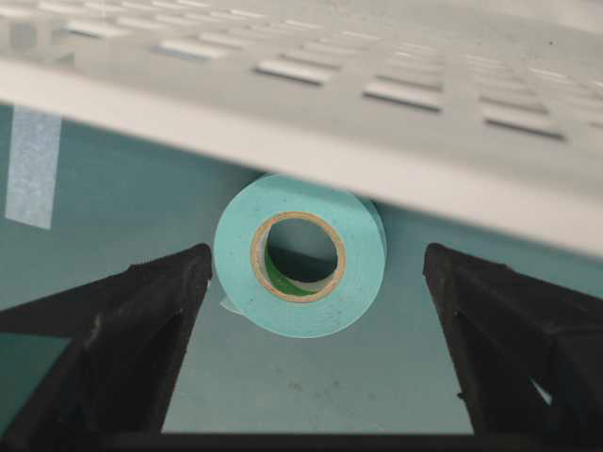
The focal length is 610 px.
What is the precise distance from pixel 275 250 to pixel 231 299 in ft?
0.071

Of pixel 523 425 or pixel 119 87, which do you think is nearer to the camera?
pixel 119 87

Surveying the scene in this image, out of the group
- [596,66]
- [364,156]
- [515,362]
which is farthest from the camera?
[596,66]

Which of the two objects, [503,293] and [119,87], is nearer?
[119,87]

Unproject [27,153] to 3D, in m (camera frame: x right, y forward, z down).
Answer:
(-0.092, 0.209, -0.028)

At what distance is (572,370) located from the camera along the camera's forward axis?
0.080 metres

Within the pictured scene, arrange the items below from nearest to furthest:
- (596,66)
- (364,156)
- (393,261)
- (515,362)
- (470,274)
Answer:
(364,156), (515,362), (470,274), (596,66), (393,261)

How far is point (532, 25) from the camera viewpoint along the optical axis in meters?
0.164

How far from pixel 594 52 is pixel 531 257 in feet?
0.197

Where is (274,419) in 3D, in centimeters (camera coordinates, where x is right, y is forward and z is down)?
(-0.8, 22.0, 6.7)

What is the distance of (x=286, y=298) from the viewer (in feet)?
0.627

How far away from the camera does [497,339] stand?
0.350ft

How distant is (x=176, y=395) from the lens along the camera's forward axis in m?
0.226

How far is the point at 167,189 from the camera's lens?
20.2cm

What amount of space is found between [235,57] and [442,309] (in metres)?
0.077

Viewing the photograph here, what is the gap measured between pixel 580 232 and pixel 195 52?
0.059 meters

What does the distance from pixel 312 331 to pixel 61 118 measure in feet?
0.356

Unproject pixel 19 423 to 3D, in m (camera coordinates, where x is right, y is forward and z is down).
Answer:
(-0.035, 0.076, 0.024)

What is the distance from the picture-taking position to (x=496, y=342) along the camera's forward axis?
4.24 inches

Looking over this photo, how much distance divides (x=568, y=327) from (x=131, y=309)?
2.75 inches

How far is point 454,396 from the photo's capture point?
203 mm

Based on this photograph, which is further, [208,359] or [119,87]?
[208,359]

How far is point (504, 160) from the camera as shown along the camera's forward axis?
0.062m
